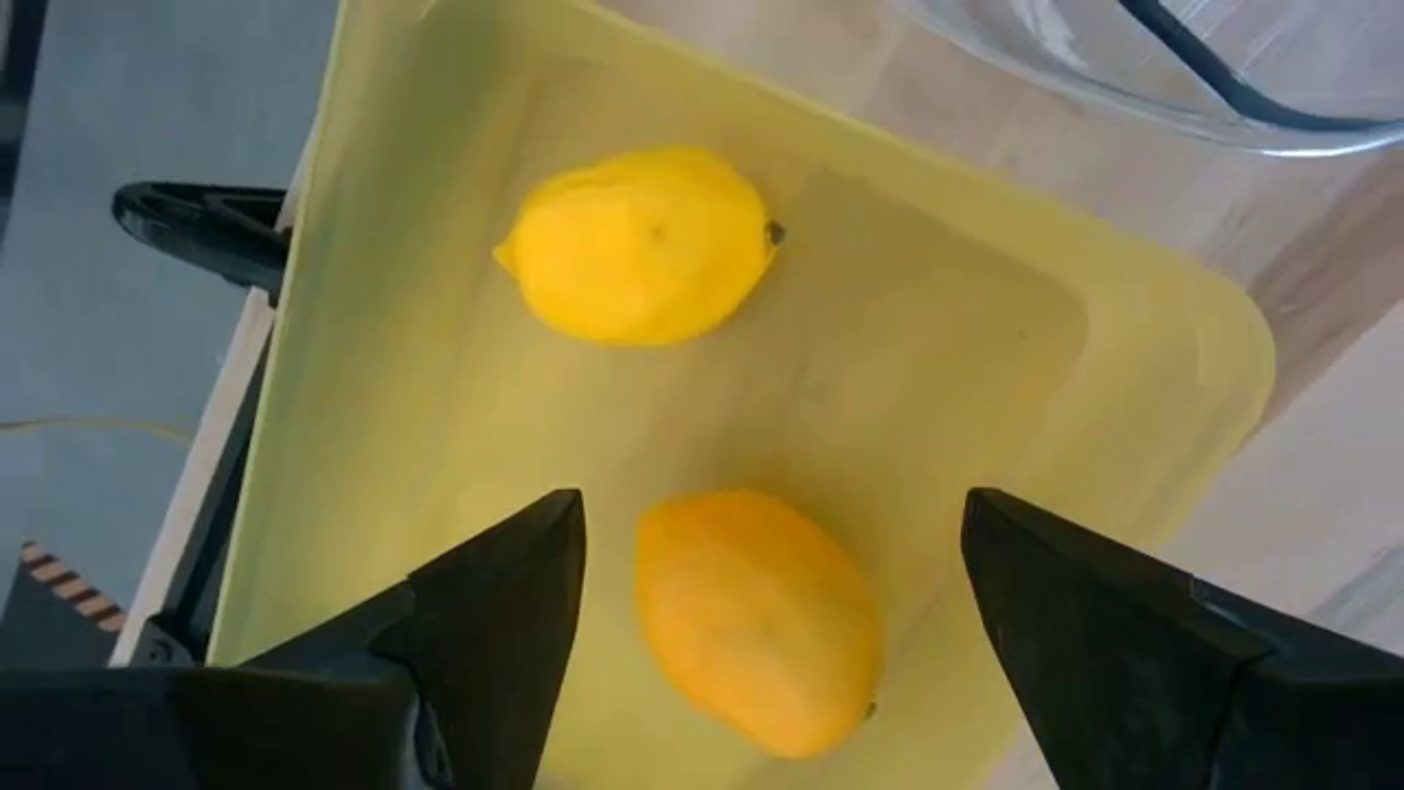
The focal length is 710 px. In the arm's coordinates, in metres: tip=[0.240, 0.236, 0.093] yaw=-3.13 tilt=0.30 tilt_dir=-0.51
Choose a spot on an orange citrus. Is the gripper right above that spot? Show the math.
Orange citrus: pixel (755, 622)
Going straight down, the gripper lands at: (834, 401)
Gap right in the image ≈ -0.014 m
Gap up in the image ≈ -0.046 m
Image right, in the arm's axes = (cos(yaw), sin(yaw)) = (cos(-3.13), sin(-3.13)) = (-1.000, -0.012)
Image up, in the arm's axes = (-sin(yaw), cos(yaw)) = (0.012, -1.000)
Move = gap right × image right + gap up × image up = -0.014 × (-1.000, -0.012) + (-0.046) × (0.012, -1.000) = (0.013, 0.046) m
New position = tip + move = (0.240, 0.236) + (0.013, 0.046) = (0.253, 0.282) m
Distance to move = √(0.013² + 0.046²) = 0.048 m
Lined up (within 0.02 m)? 0.048 ≥ 0.02, so no
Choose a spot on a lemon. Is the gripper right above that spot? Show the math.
Lemon: pixel (637, 244)
Going straight down, the gripper lands at: (834, 401)
Gap right in the image ≈ -0.040 m
Gap up in the image ≈ 0.043 m
Image right, in the arm's axes = (cos(yaw), sin(yaw)) = (cos(-3.13), sin(-3.13)) = (-1.000, -0.012)
Image up, in the arm's axes = (-sin(yaw), cos(yaw)) = (0.012, -1.000)
Move = gap right × image right + gap up × image up = -0.040 × (-1.000, -0.012) + 0.043 × (0.012, -1.000) = (0.041, -0.043) m
New position = tip + move = (0.240, 0.236) + (0.041, -0.043) = (0.281, 0.193) m
Distance to move = √(0.041² + (-0.043)²) = 0.059 m
Lined up (within 0.02 m)? 0.059 ≥ 0.02, so no
